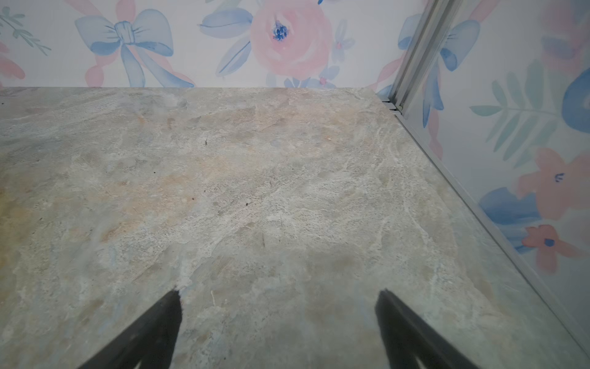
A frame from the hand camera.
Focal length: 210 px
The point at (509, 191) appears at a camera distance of 26 cm.
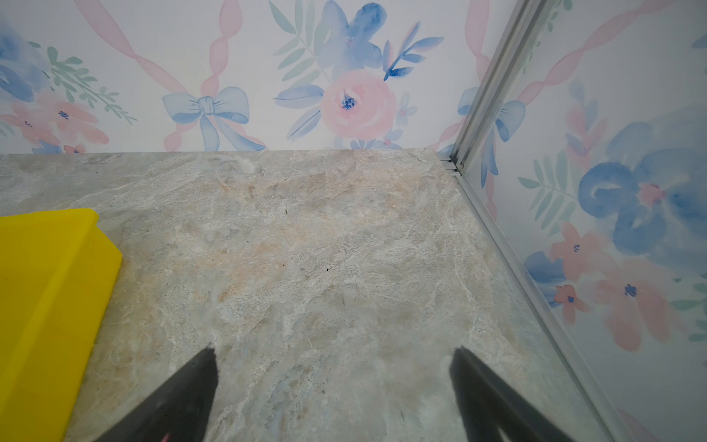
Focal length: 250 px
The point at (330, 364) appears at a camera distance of 26 cm.
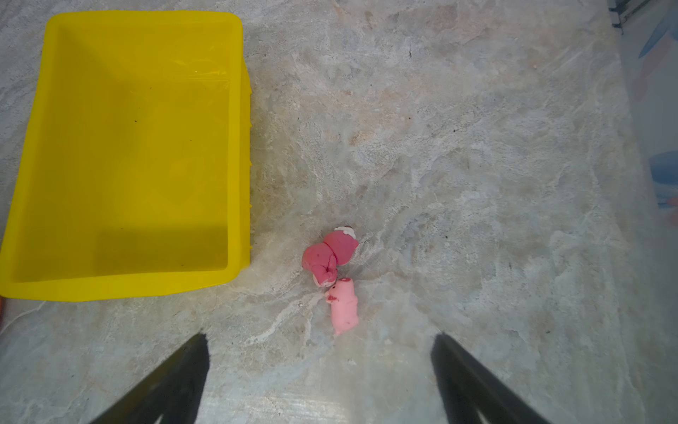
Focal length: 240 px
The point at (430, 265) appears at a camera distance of 27 cm.
